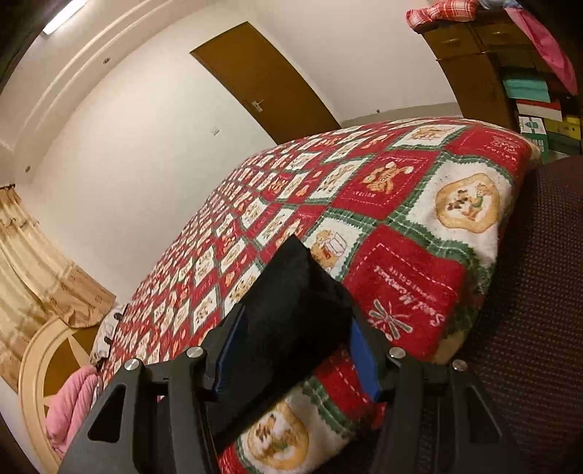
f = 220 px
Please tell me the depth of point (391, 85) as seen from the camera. Somewhere near 151.4 cm.
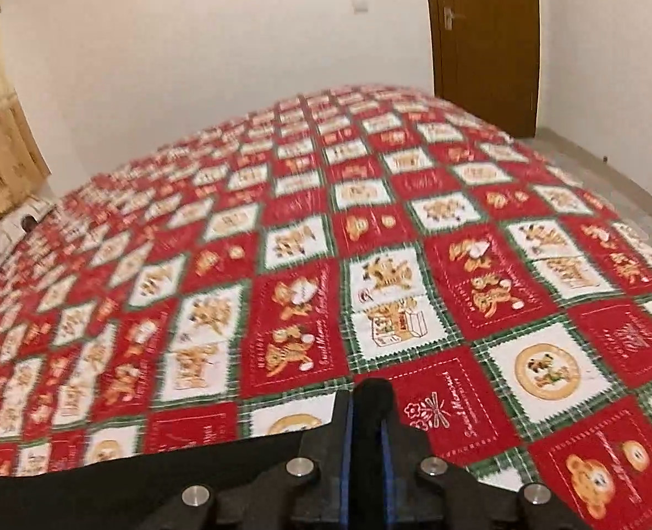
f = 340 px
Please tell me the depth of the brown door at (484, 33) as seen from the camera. Somewhere near 172.0 cm.
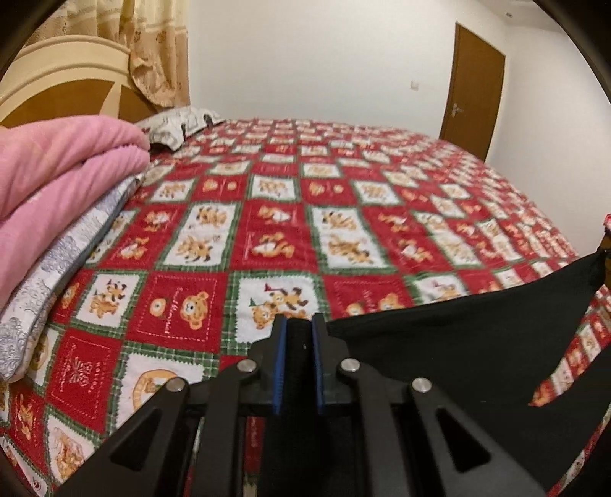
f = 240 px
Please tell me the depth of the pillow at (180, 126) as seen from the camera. Somewhere near 61.8 cm.
